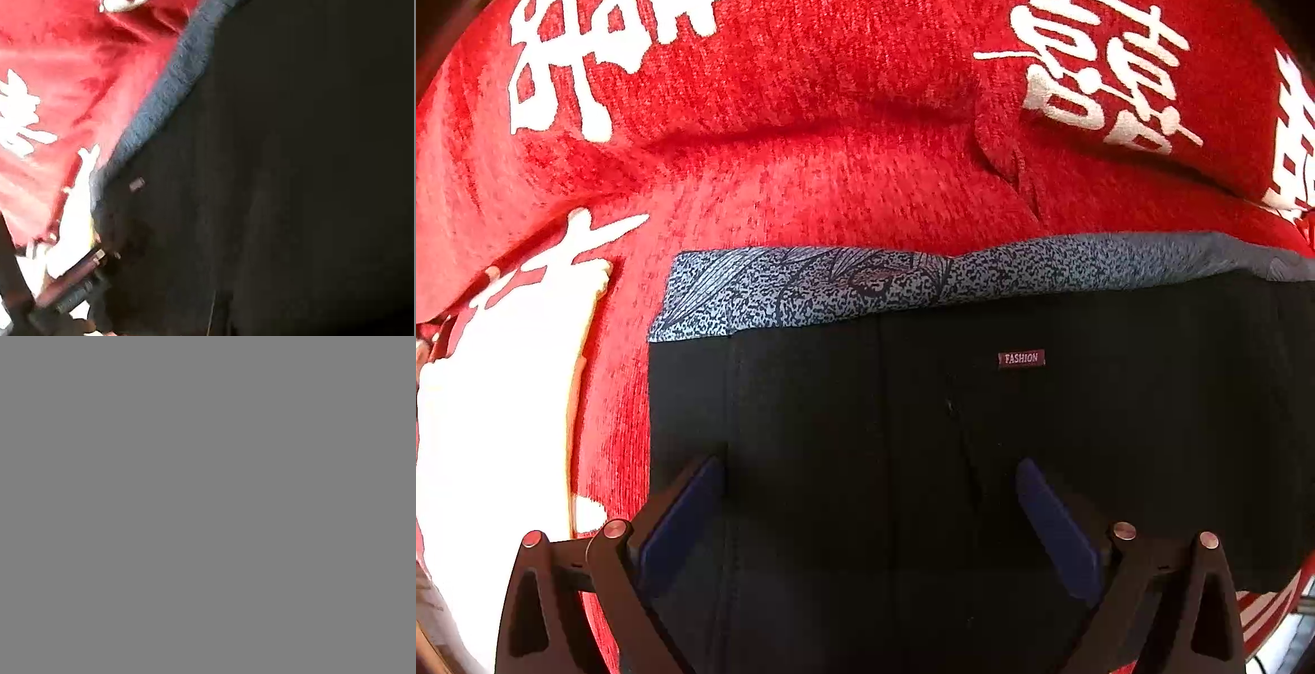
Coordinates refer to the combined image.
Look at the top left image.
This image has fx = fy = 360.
**Am I right that the spot at (77, 70) is closer to the camera than the spot at (58, 176), or not?**
Yes

**From where this photo was taken, how far away is the spot at (63, 292), in cm? Tell me briefly.**
Maybe 26 cm.

**Tell me the distance between the camera and the spot at (61, 78). Measure in cm. Tell me briefly.**
Close to 41 cm.

**What's the depth to the spot at (168, 17), in cm? Tell me briefly.**
Around 35 cm.

